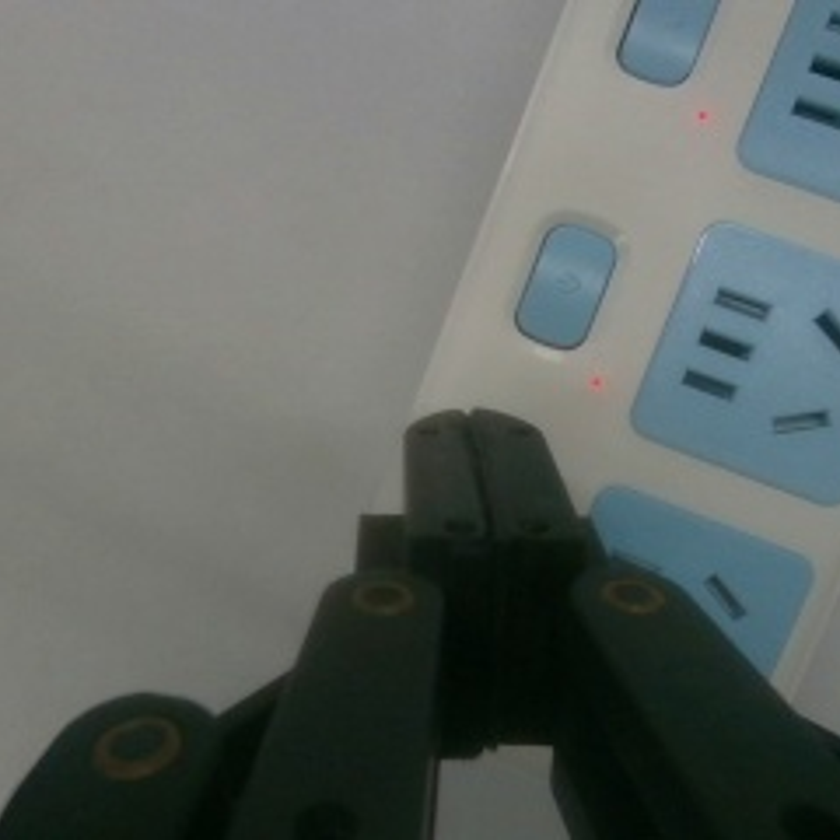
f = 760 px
### Turning the image 90 degrees clockwise, in which half would the blue switch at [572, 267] land, top or bottom?
A: bottom B: top
A

### Suppose the picture is spun 180°: on which side of the power strip does the blue switch land, left or right?
A: right B: left
A

